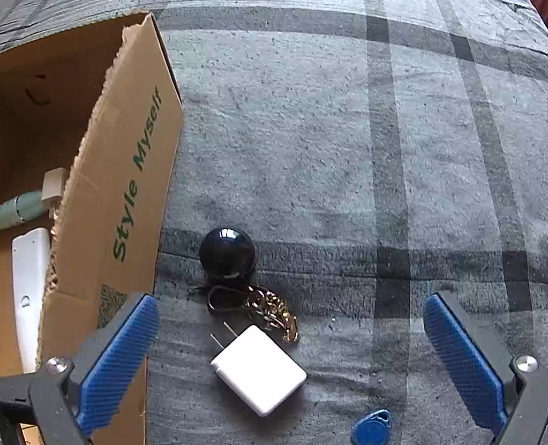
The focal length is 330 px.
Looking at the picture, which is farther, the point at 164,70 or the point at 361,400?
the point at 164,70

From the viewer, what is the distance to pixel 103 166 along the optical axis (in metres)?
0.16

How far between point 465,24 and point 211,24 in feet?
1.17

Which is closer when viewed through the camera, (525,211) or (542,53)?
(525,211)

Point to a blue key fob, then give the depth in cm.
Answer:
(370, 430), 19.1 cm

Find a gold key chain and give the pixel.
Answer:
[270, 307]

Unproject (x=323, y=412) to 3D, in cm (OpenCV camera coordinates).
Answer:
(3.2, 13.3, 20.1)

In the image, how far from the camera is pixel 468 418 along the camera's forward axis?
186 millimetres

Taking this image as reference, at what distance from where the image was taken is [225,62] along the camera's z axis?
31.9cm

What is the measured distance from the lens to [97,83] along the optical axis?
0.818 feet

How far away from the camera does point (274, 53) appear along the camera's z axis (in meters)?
0.32

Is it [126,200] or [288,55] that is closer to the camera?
[126,200]

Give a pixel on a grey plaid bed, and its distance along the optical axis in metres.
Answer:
(380, 95), 0.299 metres

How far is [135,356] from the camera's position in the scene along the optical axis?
9.9cm

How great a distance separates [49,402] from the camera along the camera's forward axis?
5.6 centimetres

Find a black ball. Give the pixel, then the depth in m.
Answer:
(226, 252), 0.213 m

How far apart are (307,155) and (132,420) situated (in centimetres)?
24.7

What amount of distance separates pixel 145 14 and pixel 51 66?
11.4cm

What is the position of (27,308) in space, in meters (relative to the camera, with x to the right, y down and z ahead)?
(-0.202, 0.074, 0.208)

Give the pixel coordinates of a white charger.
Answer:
(259,369)

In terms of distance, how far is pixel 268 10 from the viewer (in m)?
0.35

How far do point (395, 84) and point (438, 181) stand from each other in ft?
0.39
